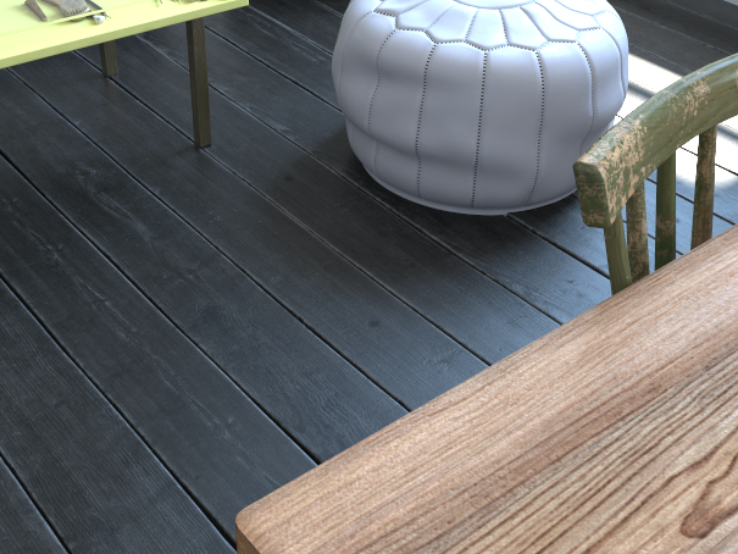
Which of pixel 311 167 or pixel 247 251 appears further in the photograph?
pixel 311 167

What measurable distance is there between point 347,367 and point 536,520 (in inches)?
46.6

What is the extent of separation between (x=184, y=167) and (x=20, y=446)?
807 mm

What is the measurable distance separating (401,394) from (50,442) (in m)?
0.53

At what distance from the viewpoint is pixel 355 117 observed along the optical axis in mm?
2130

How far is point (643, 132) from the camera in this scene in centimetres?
76

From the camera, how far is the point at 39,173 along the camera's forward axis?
2.24 meters

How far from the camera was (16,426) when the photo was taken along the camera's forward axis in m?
1.67

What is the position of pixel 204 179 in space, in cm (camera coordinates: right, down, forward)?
(-34, -20, 224)

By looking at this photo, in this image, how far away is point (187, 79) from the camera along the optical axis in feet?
8.54

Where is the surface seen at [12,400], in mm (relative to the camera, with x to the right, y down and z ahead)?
(-548, 188, 1708)

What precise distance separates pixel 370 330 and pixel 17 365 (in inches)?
22.6

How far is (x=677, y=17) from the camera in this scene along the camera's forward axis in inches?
118

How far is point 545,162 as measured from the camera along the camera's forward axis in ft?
6.71

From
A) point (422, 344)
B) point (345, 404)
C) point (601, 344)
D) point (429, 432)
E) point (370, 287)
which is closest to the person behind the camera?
point (429, 432)

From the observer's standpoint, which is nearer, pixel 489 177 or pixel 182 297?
pixel 182 297

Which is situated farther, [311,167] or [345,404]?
[311,167]

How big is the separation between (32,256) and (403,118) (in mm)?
731

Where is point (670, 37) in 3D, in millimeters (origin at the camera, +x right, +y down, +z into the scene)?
(833, -662, 2893)

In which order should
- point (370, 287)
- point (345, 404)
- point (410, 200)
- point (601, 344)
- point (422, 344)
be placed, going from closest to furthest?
1. point (601, 344)
2. point (345, 404)
3. point (422, 344)
4. point (370, 287)
5. point (410, 200)

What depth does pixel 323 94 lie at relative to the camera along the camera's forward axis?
8.38ft

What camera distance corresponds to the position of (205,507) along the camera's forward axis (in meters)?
1.54

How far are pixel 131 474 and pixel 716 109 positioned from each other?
1.04 m
